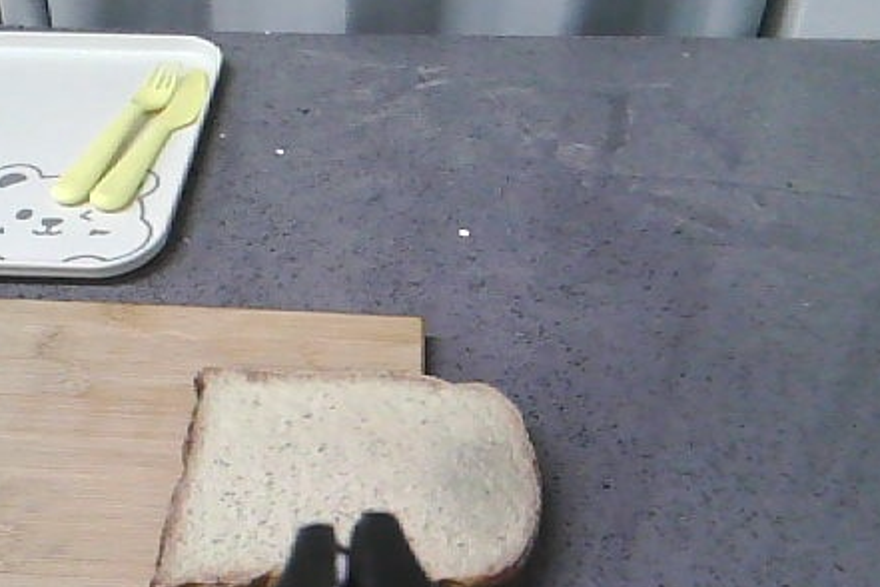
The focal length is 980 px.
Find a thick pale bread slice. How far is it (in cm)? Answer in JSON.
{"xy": [286, 452], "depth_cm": 38.5}
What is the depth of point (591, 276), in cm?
51.2
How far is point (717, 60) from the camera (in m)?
0.69
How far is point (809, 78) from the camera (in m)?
0.67
